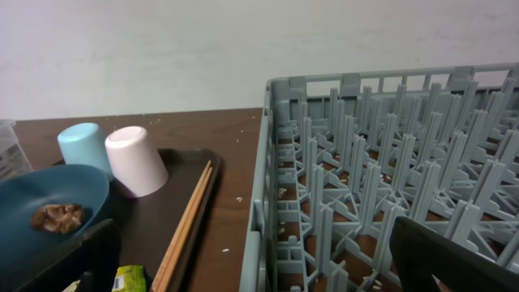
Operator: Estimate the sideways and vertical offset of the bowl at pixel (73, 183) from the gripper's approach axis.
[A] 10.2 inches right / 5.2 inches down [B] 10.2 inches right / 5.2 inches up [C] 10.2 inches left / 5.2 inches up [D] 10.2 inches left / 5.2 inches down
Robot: D
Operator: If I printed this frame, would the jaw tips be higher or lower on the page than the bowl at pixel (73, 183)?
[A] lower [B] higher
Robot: A
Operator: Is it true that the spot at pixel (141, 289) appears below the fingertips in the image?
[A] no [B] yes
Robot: B
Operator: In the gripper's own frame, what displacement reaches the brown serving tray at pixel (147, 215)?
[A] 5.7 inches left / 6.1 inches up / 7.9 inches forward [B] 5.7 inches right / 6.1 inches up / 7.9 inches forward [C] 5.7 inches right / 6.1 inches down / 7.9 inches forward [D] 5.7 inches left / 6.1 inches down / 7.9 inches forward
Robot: D
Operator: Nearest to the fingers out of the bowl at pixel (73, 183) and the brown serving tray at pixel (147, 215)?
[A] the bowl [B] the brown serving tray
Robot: B
